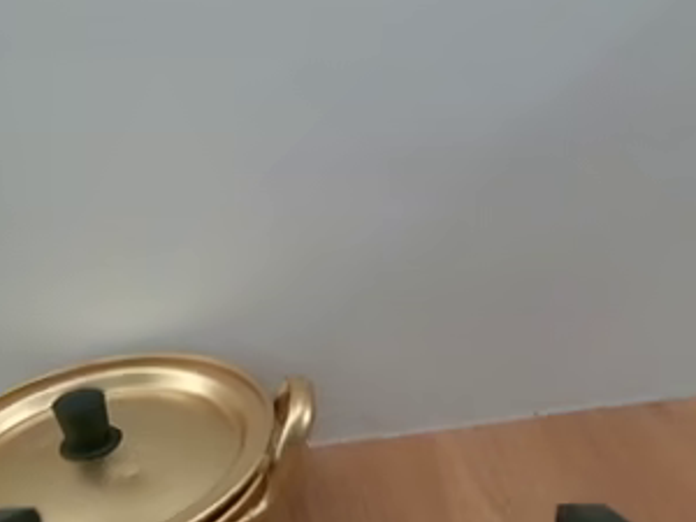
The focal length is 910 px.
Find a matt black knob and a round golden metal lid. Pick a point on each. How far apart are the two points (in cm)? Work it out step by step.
Matt black knob: at (82, 411), depth ≈ 38.3 cm
Round golden metal lid: at (121, 486), depth ≈ 37.2 cm
Difference in the image plane ≈ 3.6 cm
Depth difference = 38.3 − 37.2 = 1.1 cm
Total distance = √(difference in the image plane² + depth difference²) = √(3.6² + 1.1²) = 3.8 cm
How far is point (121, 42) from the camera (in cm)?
41.6
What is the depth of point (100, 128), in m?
0.433
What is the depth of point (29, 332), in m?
0.478
